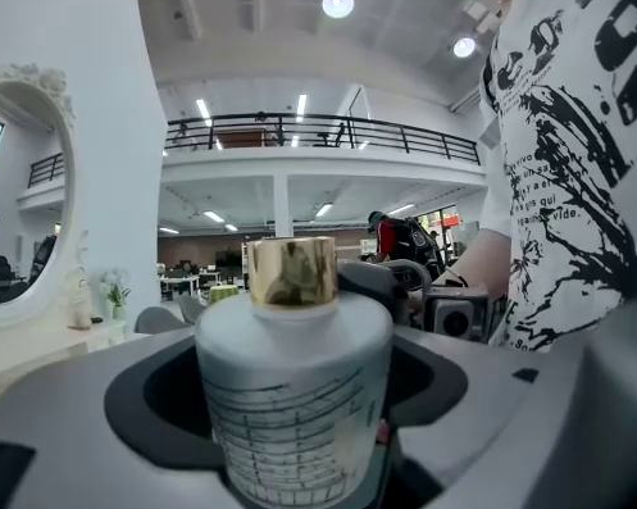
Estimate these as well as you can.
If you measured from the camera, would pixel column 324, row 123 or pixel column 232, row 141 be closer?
pixel column 232, row 141
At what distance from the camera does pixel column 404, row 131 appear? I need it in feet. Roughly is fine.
12 ft
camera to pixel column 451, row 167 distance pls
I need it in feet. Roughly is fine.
12 ft
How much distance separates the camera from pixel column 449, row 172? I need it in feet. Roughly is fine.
12 ft
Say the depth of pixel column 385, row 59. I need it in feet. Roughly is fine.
10 ft
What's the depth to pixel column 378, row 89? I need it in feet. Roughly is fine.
12 ft
